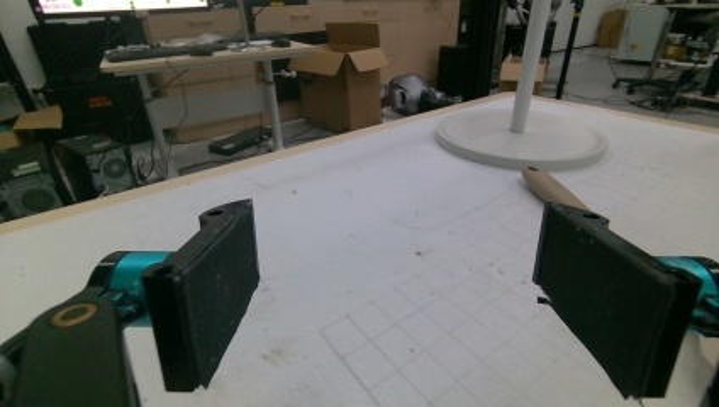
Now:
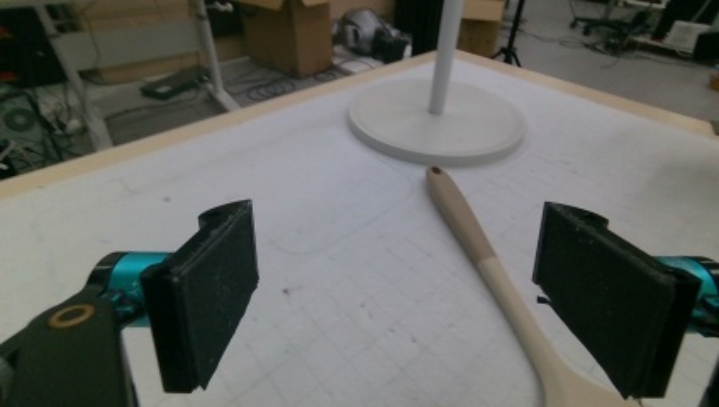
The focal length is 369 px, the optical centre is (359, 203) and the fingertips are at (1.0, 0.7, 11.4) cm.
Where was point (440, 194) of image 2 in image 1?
[540, 186]
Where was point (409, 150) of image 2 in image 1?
[502, 156]
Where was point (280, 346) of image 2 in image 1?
[427, 289]
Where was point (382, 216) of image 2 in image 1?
[489, 204]
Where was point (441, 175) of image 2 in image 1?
[539, 172]
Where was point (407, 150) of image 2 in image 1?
[500, 156]
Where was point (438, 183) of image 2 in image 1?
[537, 178]
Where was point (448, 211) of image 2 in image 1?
[552, 197]
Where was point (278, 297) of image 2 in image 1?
[413, 257]
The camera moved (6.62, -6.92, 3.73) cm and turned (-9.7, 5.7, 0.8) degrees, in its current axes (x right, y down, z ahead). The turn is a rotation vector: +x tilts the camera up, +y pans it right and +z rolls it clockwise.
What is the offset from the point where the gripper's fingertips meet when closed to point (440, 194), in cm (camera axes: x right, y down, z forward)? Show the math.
Match in image 1: (540, 186)
Lens distortion: small
Corrected for the turn = (540, 186) rotated by (9.7, -5.7, -0.8) degrees = (499, 122)
Shift in y = 122 - 194 = -72 px
Pixels from centre = 122 - 203 = -81 px
Depth = (focal length · move down - pixels from centre · move ahead) / shift = (369 · (-6.92) - (-81) · 3.73) / (-72) = (-2553.48 - (-302.13)) / (-72) = -2251.35 / (-72) = 31.3 cm
Right of the camera = (x - centre x) · depth / focal length = (440 - 359) · 31.3 / 369 = 6.9 cm
Down from the camera = (y - centre y) · depth / focal length = (194 - 203) · 31.3 / 369 = -0.8 cm
Offset = (right, down, depth) - fingertips = (6.9, -0.8, 31.3) - (1.0, 0.7, 11.4) = (5.9, -1.5, 19.9) cm
Is that point where the fingertips would close? no
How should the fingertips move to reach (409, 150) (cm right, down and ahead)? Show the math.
Match in image 1: (502, 156)
Lens distortion: small
Corrected for the turn = (502, 156) rotated by (9.7, -5.7, -0.8) degrees = (464, 91)
Shift in y = 91 - 150 = -59 px
Pixels from centre = 91 - 203 = -112 px
Depth = (focal length · move down - pixels from centre · move ahead) / shift = (369 · (-6.92) - (-112) · 3.73) / (-59) = (-2553.48 - (-417.76)) / (-59) = -2135.72 / (-59) = 36.2 cm
Right of the camera = (x - centre x) · depth / focal length = (409 - 359) · 36.2 / 369 = 4.9 cm
Down from the camera = (y - centre y) · depth / focal length = (150 - 203) · 36.2 / 369 = -5.2 cm
Offset = (right, down, depth) - fingertips = (4.9, -5.2, 36.2) - (1.0, 0.7, 11.4) = (3.9, -5.9, 24.8) cm
Is that point where the fingertips would close? no
